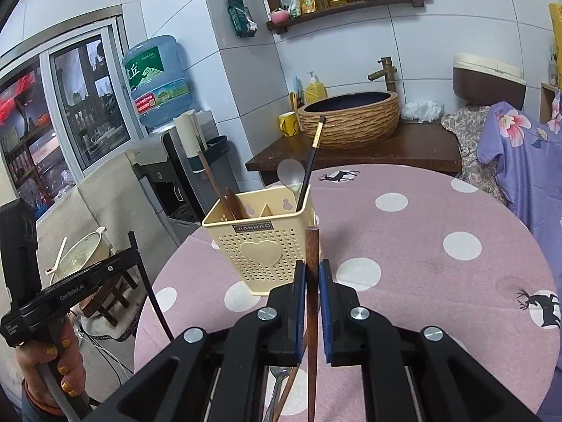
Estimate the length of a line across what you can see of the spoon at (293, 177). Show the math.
Physical span ≈ 3.3 cm
Endpoints: (284, 185), (304, 169)
Span in pixels = √((304 - 284)² + (185 - 169)²) = 26 px
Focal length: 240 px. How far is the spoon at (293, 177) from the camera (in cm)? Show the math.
Distance from the camera = focal length × physical span / span in pixels = 240 × 3.3 / 26 = 30.5 cm
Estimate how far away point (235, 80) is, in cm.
83.4
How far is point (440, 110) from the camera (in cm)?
83.7
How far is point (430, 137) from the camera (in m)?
0.729
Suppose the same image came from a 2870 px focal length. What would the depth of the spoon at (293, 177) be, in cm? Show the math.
Distance from the camera = focal length × physical span / span in pixels = 2870 × 3.3 / 26 = 364.3 cm
